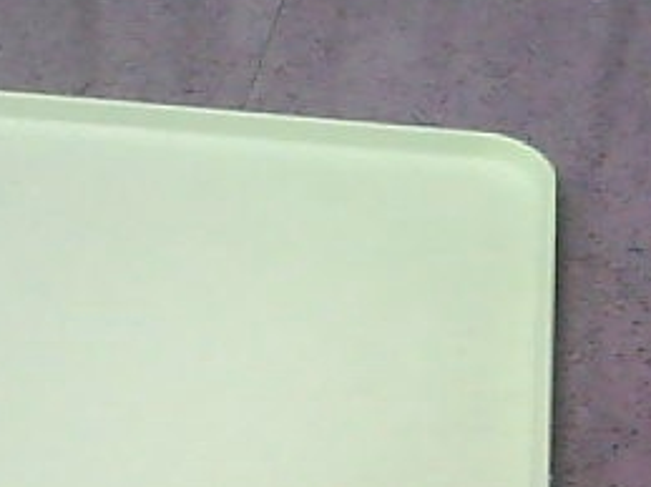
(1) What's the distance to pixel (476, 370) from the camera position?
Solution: 42.6cm
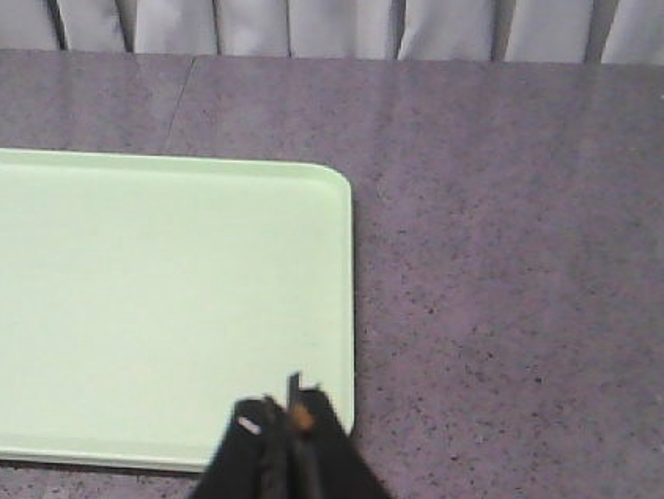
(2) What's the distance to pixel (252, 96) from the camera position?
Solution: 65.8cm
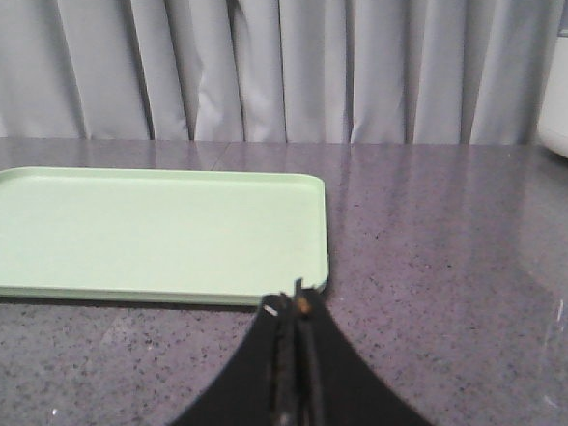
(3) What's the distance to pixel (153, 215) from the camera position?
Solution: 45.8cm
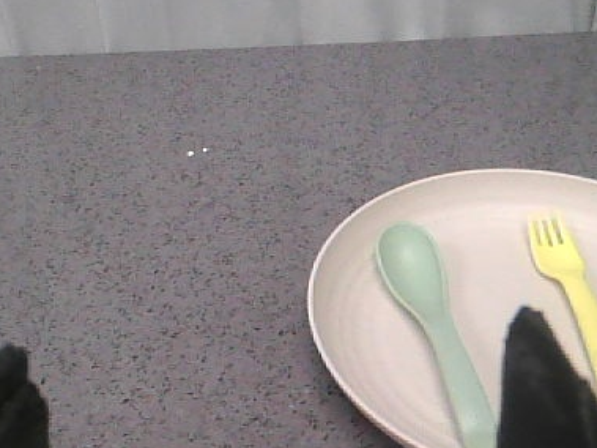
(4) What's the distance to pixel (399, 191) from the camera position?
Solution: 46.6cm
